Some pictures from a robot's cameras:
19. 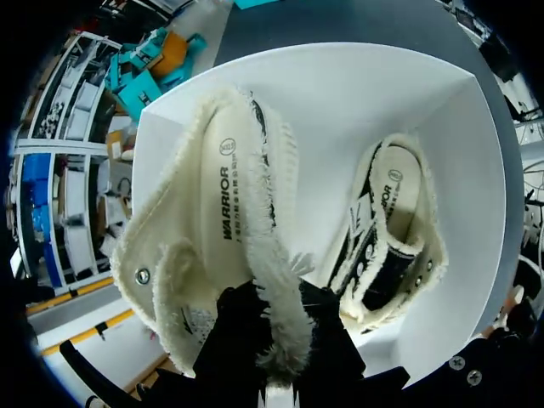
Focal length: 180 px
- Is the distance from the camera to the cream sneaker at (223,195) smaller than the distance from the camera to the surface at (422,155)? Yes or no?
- Yes
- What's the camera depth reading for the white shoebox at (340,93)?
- Roughly 13.0 centimeters
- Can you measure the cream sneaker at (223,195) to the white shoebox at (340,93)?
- Roughly 13.4 centimeters
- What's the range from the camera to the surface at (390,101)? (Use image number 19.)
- Roughly 12.6 centimeters
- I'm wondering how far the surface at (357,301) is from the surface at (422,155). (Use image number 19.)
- Roughly 16.8 centimeters
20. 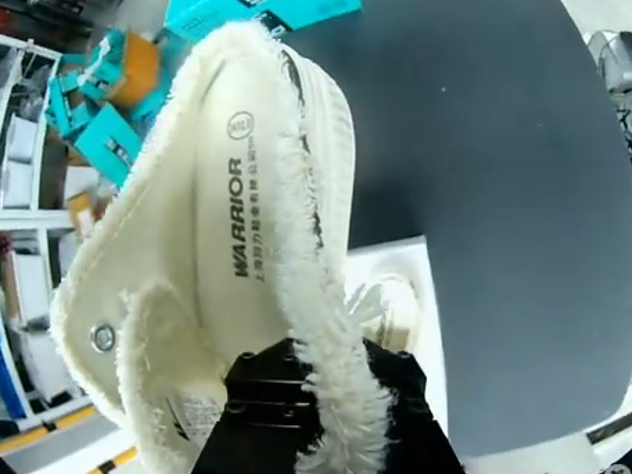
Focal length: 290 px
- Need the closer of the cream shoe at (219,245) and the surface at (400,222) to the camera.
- The cream shoe at (219,245)
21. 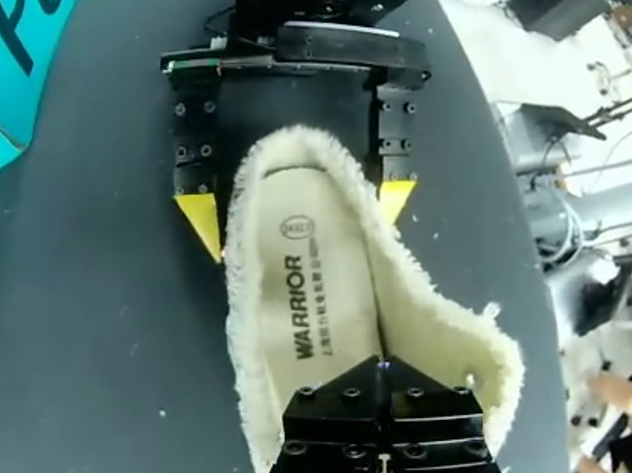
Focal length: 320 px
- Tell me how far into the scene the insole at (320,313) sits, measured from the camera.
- Roughly 15.6 centimeters
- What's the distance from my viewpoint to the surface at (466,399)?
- Roughly 7.6 centimeters
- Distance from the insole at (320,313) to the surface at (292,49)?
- Roughly 12.6 centimeters
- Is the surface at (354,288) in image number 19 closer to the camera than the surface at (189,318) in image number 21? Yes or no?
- Yes
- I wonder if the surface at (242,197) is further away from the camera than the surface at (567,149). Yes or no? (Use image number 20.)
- No
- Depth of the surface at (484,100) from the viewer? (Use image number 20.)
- Roughly 31.8 centimeters
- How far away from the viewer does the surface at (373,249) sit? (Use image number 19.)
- Roughly 11.5 centimeters
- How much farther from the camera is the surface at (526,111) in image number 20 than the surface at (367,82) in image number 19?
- 19.1 centimeters
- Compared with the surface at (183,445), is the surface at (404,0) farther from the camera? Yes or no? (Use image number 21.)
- No
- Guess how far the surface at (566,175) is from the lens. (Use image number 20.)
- Roughly 28.1 centimeters
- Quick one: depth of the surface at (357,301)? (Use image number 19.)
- Roughly 13.0 centimeters
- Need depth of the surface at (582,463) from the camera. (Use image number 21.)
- Roughly 78.1 centimeters
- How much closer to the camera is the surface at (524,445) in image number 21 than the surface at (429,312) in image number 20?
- 17.1 centimeters
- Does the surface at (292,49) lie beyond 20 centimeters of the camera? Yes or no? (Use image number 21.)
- No
